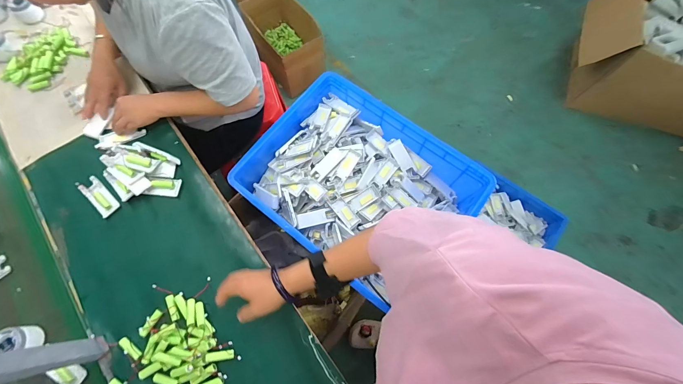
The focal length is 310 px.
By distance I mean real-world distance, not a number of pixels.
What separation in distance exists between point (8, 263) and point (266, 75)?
888 millimetres

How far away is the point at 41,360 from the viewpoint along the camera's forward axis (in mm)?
459

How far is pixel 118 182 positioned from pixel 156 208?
0.10 m

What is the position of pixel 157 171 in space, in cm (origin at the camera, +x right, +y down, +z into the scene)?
(-41.3, -4.6, 68.1)

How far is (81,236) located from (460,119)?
169.0 cm

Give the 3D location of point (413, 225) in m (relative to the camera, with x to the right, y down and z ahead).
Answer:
(0.081, 0.038, 0.345)

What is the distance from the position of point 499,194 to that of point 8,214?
5.118 feet

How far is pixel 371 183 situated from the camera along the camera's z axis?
32.98 inches

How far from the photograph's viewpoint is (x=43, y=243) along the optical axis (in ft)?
2.21

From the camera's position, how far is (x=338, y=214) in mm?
809

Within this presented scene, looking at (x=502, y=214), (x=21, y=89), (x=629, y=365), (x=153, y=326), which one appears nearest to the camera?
(x=629, y=365)

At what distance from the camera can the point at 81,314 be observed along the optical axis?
61.9 centimetres

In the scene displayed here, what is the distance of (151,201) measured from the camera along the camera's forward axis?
68.4cm

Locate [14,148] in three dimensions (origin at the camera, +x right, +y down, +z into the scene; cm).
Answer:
(-80.8, -10.7, 74.5)

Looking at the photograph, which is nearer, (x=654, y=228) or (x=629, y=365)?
(x=629, y=365)

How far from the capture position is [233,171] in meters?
0.77

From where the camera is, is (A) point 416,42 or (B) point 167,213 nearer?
(B) point 167,213

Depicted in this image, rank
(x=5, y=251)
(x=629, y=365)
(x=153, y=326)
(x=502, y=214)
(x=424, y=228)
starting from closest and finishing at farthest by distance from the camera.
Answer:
(x=629, y=365) → (x=424, y=228) → (x=153, y=326) → (x=5, y=251) → (x=502, y=214)

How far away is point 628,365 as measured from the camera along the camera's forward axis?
0.15 meters

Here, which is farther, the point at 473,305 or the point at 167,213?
the point at 167,213

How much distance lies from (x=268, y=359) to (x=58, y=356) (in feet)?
1.09

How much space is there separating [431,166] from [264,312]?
1.968ft

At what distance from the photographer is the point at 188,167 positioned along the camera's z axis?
706mm
